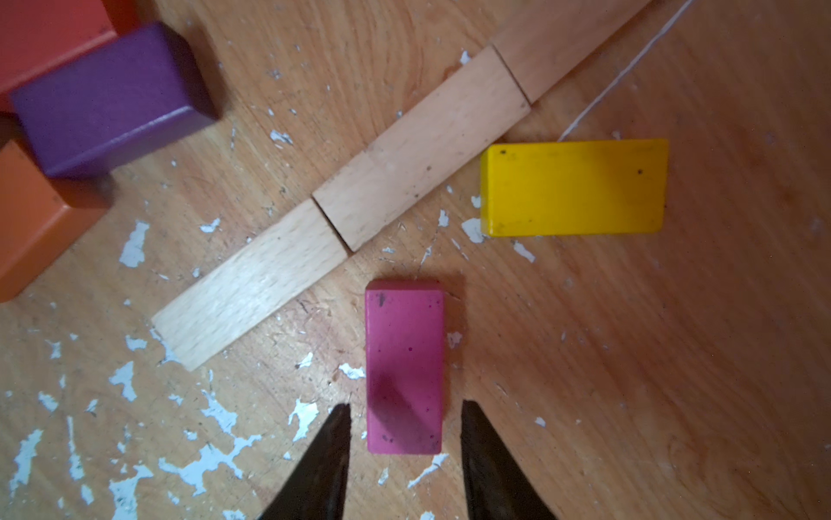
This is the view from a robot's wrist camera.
Question: Where along the depth axis is the magenta painted wooden block seen at <405, 306>, counting from the camera?
Answer: 99mm.

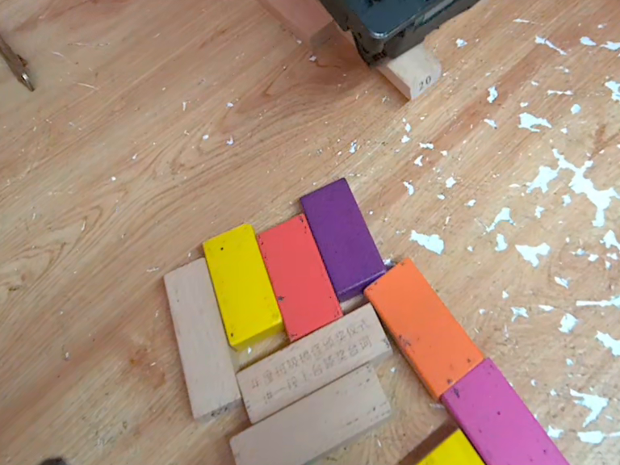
Question: Where along the depth axis is the orange block seen at <439, 349>, counting from the camera?
Answer: 262mm.

